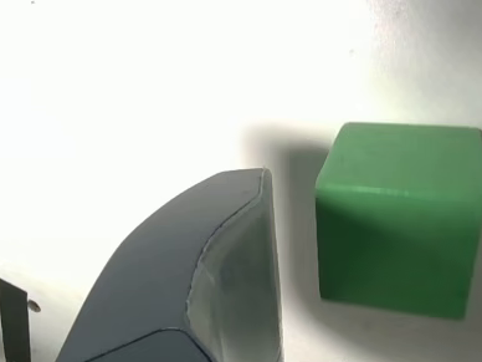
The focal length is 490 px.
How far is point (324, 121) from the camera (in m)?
0.153
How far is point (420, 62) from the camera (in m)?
0.135
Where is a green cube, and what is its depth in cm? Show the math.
Pixel: (400, 187)
Edges: (315, 214), (481, 224)
Apparent span = sqrt((481 - 315)**2 + (224 - 214)**2) = 166 px
Physical span ~ 3.9 cm
Distance from the camera = focal length * physical span / apparent span = 490 * 3.9 / 166 = 11.5 cm
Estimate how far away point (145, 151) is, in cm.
18.3
